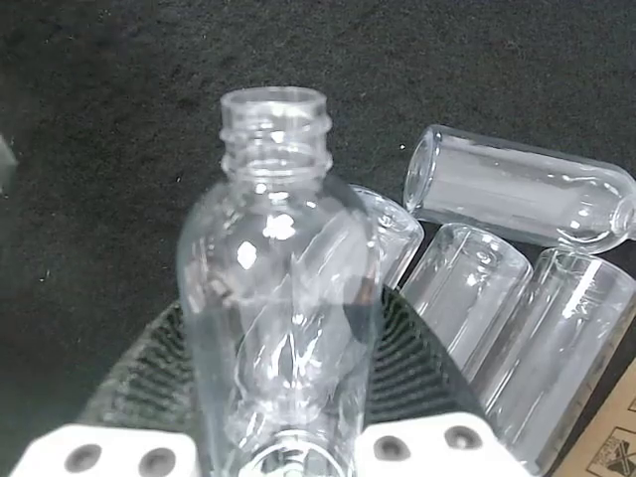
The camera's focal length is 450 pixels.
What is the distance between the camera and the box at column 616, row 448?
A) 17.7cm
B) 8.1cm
A
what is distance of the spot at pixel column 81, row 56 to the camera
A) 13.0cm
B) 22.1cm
B
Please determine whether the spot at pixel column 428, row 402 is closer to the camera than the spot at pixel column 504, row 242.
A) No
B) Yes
B
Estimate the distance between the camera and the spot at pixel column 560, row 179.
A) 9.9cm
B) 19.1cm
B
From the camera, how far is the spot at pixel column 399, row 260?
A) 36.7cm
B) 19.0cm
B
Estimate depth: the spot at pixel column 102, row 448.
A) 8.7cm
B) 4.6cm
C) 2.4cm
A
